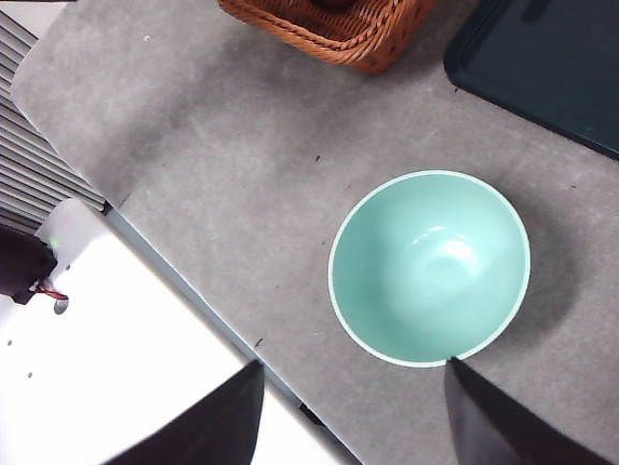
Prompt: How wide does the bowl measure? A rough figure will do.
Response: 11cm

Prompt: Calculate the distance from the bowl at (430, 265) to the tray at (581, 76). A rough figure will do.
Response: 17cm

